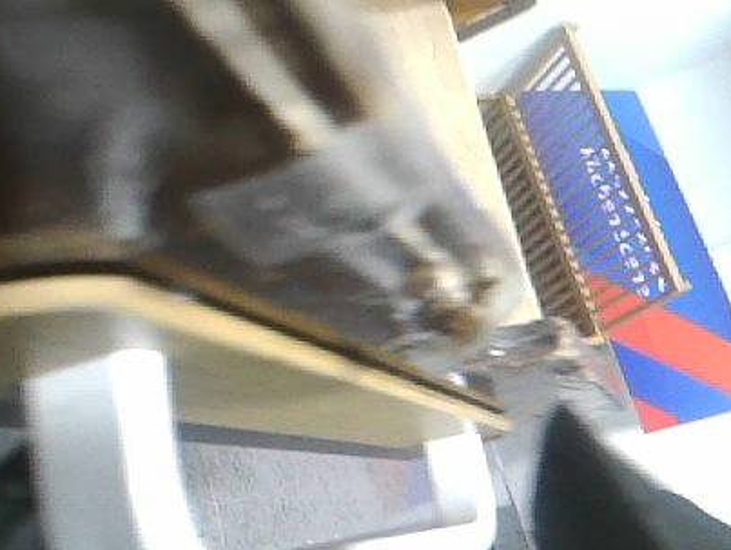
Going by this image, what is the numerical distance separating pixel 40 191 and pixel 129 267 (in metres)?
0.02

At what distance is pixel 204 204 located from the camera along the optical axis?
3.02 inches

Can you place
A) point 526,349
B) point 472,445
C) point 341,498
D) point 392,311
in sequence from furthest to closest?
1. point 341,498
2. point 472,445
3. point 526,349
4. point 392,311

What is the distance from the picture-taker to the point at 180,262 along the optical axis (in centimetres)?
8.6

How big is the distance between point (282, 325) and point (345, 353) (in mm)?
22

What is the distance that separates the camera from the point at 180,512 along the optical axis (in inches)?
3.78

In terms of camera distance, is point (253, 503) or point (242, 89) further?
point (253, 503)

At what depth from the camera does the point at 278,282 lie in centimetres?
9.9

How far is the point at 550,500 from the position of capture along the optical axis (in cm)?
11.7

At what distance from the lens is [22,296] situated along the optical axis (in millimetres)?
78

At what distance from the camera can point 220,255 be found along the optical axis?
0.287 ft

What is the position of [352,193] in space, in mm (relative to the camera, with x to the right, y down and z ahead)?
(-1, -8, 84)

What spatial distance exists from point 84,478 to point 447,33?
0.30 metres

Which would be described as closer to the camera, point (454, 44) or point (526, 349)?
point (526, 349)

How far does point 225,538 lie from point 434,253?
32.7 cm

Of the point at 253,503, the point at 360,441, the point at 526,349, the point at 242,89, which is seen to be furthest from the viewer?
the point at 253,503

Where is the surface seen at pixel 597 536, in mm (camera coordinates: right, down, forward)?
(27, 30, 105)

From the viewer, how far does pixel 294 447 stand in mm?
206

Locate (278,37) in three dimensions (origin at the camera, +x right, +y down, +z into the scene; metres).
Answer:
(-0.006, -0.016, 0.060)

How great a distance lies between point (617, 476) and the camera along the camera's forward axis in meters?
0.11

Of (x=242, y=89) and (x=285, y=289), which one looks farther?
(x=285, y=289)

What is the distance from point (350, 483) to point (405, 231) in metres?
0.49

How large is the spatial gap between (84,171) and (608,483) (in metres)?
0.07
